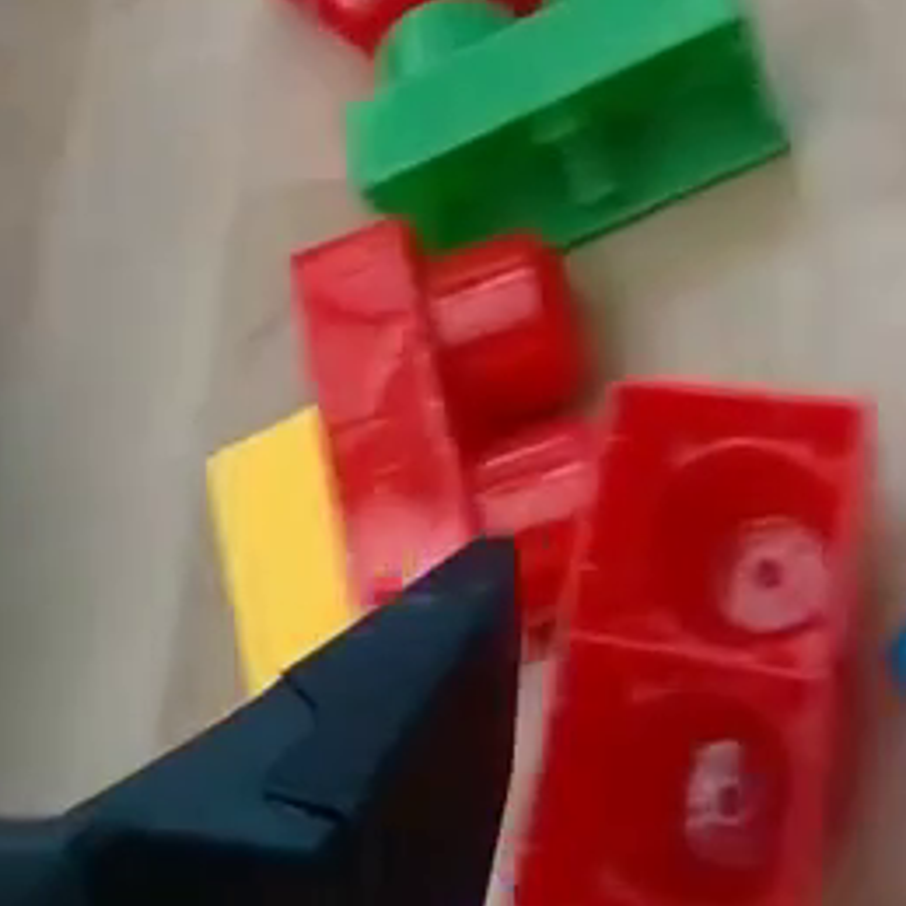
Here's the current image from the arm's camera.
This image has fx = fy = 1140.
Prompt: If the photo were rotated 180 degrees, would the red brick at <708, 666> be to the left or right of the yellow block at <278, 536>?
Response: left

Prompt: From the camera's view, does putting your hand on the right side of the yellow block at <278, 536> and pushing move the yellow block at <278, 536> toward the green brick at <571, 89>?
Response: no

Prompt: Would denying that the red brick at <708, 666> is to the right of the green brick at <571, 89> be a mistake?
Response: yes

